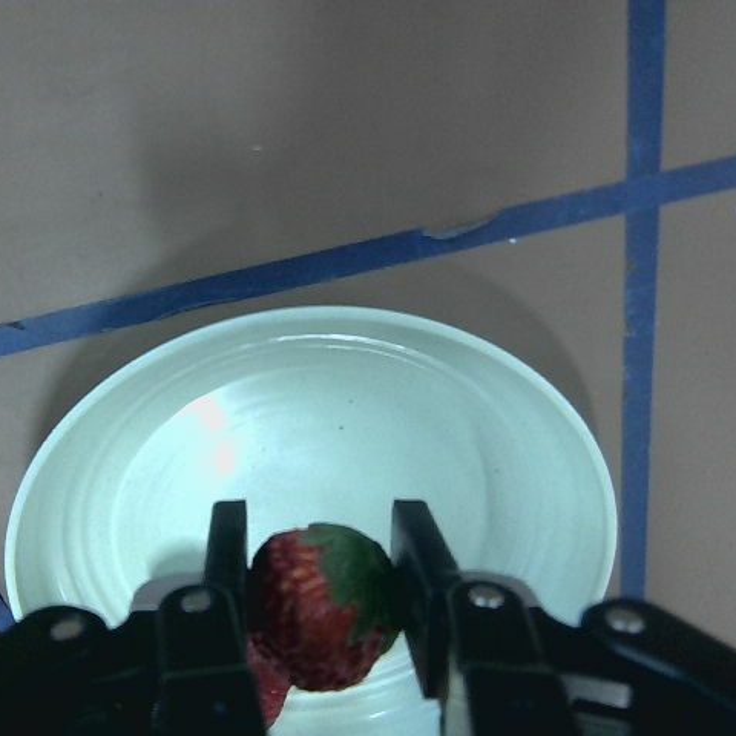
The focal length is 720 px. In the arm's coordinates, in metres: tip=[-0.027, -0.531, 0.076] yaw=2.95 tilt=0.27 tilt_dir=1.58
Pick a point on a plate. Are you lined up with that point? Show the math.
Plate: at (308, 413)
Where the gripper would land: (323, 539)
Gap right in the image: about 0.003 m
Gap up in the image: about -0.009 m, ignoring height (the point only appears above the landing spot because of the viewpoint)
Image right, in the arm's axes = (cos(yaw), sin(yaw)) = (cos(2.95), sin(2.95)) = (-0.982, 0.190)
Image up, in the arm's axes = (-sin(yaw), cos(yaw)) = (-0.190, -0.982)
Move = gap right * image right + gap up * image up = 0.003 * (-0.982, 0.190) + (-0.009) * (-0.190, -0.982) = (-0.001, 0.009) m
Target = tip + move = (-0.027, -0.531) + (-0.001, 0.009) = (-0.028, -0.522) m
Distance to move = sqrt((-0.001)^2 + 0.009^2) = 0.009 m
Lined up (within 0.02 m)? 0.009 < 0.02, so yes
